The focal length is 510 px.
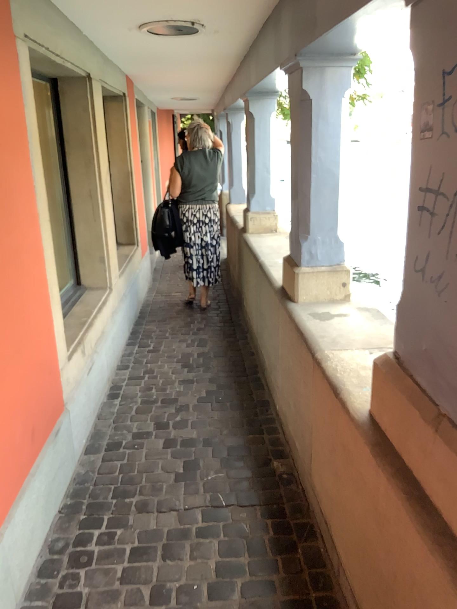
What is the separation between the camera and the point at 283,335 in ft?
8.15

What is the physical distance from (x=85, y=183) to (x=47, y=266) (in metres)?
1.41

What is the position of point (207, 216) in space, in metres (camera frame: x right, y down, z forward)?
(-0.18, -0.71, 4.48)

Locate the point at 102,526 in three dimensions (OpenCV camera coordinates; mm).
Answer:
(-495, 903, 2023)

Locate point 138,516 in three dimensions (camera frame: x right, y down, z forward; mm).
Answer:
(-363, 886, 2072)

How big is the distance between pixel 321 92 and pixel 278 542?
73.7 inches

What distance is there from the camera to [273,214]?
4.38m

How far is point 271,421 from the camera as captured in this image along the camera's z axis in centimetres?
280

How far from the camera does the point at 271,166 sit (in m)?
4.35

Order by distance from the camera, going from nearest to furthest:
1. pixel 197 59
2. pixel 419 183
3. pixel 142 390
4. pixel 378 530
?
pixel 419 183
pixel 378 530
pixel 142 390
pixel 197 59

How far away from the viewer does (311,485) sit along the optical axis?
2.08 meters

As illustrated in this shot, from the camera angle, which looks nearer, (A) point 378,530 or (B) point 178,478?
(A) point 378,530

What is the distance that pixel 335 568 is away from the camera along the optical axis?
1.70 meters

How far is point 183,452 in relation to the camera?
251 cm

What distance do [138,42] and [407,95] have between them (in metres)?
2.09

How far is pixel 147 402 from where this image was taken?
2990mm

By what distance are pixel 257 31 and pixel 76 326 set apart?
82.1 inches

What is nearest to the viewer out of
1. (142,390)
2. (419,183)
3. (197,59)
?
(419,183)

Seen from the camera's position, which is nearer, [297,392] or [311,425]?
[311,425]

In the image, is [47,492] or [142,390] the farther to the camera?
[142,390]

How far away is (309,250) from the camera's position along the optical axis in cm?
245

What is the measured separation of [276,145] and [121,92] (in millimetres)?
1422

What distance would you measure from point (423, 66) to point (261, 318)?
2252 mm
